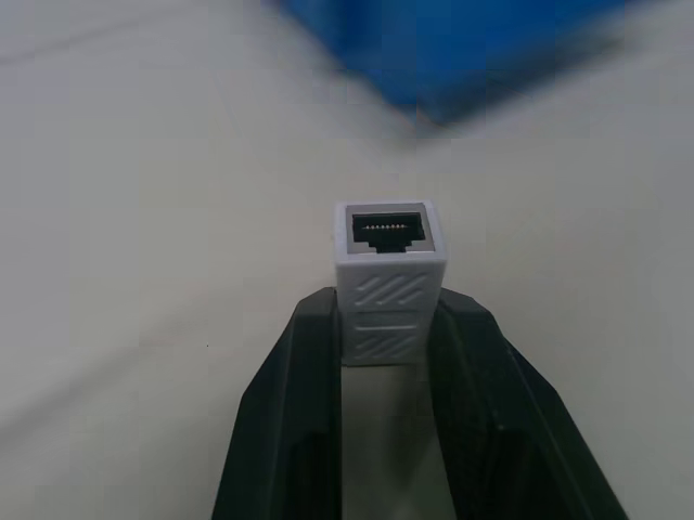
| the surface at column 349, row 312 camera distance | 0.086 meters |
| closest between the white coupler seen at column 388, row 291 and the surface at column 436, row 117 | the white coupler seen at column 388, row 291 |
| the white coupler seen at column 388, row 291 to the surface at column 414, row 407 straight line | 0.032 meters |
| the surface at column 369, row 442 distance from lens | 0.093 meters |
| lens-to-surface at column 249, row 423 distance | 0.062 meters |
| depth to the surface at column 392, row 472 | 0.090 meters |
